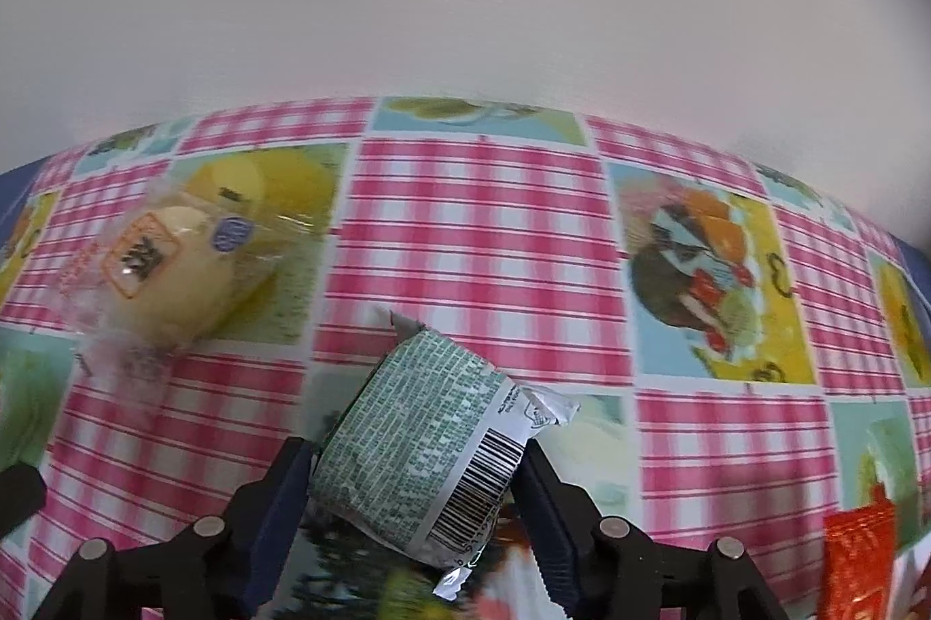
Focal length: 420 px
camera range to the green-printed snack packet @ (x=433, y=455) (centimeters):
10.7
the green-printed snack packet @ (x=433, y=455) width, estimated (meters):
0.050
